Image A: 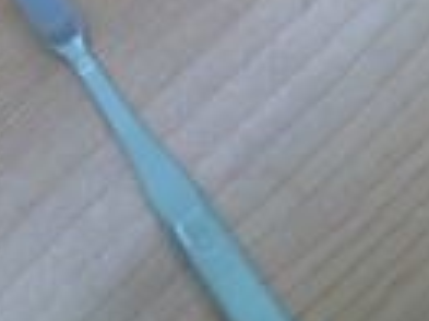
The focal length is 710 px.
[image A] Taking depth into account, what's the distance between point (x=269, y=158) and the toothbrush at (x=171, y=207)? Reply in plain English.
Going straight from point (x=269, y=158) to the toothbrush at (x=171, y=207) covers 1.1 in.

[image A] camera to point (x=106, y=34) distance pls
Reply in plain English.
Along the camera's viewing axis, point (x=106, y=34) is 7.6 in out.

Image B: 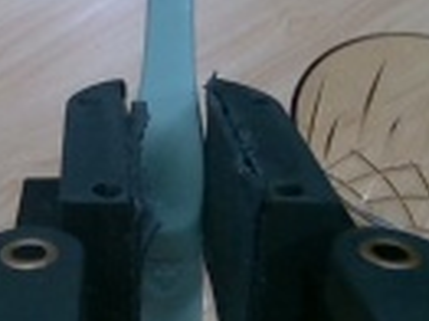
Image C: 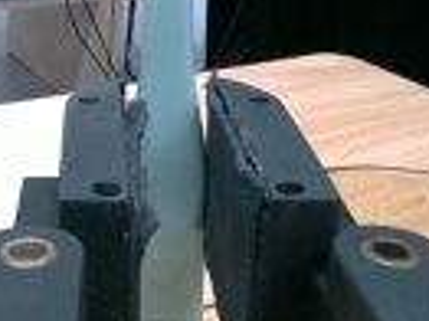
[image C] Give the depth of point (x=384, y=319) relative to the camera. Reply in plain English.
Point (x=384, y=319) appears at a camera distance of 2.6 in.

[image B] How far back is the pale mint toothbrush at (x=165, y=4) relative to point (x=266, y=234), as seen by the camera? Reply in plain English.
The pale mint toothbrush at (x=165, y=4) sits deeper in the scene than point (x=266, y=234), by 0.8 in.

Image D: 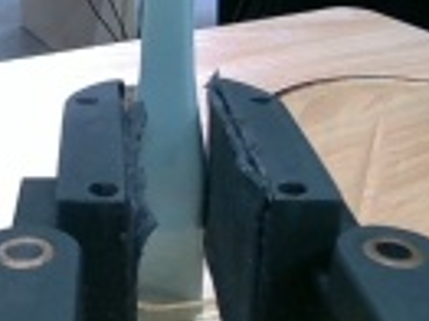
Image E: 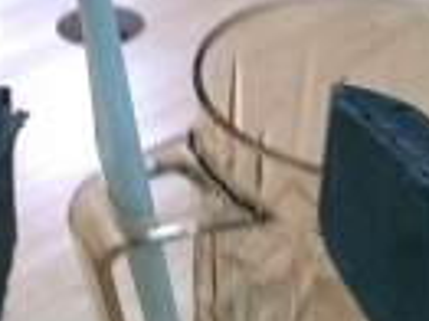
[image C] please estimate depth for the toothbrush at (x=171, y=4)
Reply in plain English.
The toothbrush at (x=171, y=4) is at a depth of 4.0 in.

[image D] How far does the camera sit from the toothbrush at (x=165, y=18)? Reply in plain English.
The toothbrush at (x=165, y=18) is at a depth of 4.0 in.

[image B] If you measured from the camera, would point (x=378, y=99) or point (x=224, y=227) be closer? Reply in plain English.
Comparing point (x=378, y=99) with point (x=224, y=227), the nearer to the camera is point (x=224, y=227).

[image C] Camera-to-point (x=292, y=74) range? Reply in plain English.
As far as I can tell, point (x=292, y=74) is 20.7 in from the camera.

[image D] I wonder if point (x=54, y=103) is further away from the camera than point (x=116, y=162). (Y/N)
Y.

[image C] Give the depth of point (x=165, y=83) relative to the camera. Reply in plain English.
The camera sees point (x=165, y=83) at a depth of 4.1 in.

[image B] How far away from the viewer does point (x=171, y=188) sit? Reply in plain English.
Relative to the camera, point (x=171, y=188) sits at a depth of 4.1 in.

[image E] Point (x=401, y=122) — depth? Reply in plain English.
The estimated depth of point (x=401, y=122) from the camera is 3.7 in.

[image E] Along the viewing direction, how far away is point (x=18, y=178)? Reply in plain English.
The range from the camera to point (x=18, y=178) is 11.0 in.

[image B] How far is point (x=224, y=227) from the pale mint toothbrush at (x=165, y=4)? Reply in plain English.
The distance separating point (x=224, y=227) and the pale mint toothbrush at (x=165, y=4) is roughly 1.3 in.

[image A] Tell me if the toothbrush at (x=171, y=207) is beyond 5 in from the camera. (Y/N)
Y.

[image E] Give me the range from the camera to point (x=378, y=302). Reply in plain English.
Point (x=378, y=302) lies at roughly 3.7 in from the camera.

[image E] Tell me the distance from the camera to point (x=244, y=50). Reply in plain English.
Seen from the camera, point (x=244, y=50) lies at a depth of 7.1 in.

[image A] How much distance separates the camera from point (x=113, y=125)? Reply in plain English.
Point (x=113, y=125) sits 7.4 in from the camera.

